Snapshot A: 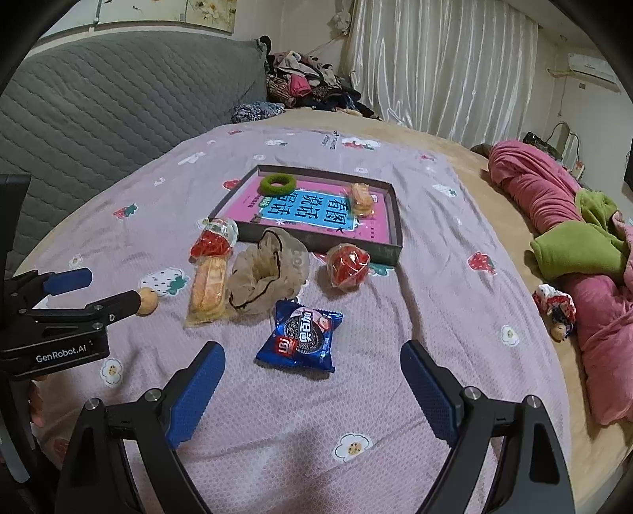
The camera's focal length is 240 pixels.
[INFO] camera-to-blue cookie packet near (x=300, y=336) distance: 22.0 centimetres.
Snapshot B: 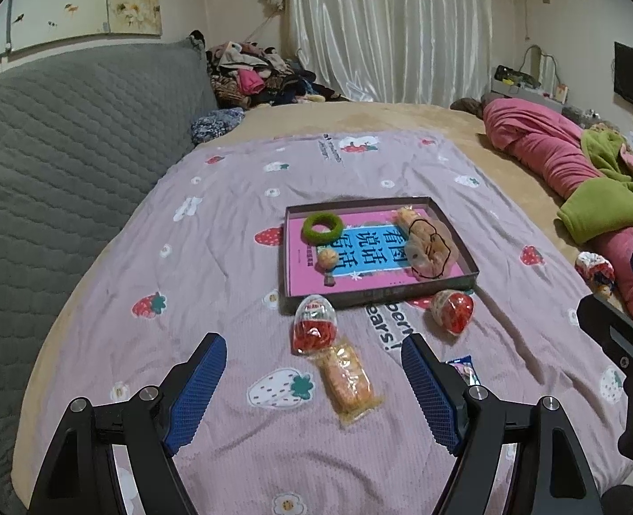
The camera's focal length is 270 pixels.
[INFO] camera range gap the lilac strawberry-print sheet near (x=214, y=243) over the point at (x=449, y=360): 20.7 centimetres.
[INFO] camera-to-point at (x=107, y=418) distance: 5.6 centimetres.
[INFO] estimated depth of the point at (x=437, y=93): 232.1 centimetres.
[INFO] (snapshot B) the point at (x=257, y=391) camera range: 29.3 centimetres.
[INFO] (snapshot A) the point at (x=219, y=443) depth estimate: 15.7 centimetres.
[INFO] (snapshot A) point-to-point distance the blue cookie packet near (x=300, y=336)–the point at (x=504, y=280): 37.4 centimetres.
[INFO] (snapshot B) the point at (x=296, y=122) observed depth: 116.8 centimetres.
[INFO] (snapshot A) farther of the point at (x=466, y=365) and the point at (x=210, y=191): The point at (x=210, y=191).
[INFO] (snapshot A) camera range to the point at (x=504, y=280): 33.7 centimetres.
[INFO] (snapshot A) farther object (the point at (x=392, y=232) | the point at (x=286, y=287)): The point at (x=392, y=232).
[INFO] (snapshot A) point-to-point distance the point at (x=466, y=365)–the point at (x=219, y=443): 26.1 centimetres.
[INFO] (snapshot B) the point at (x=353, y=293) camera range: 37.7 centimetres.
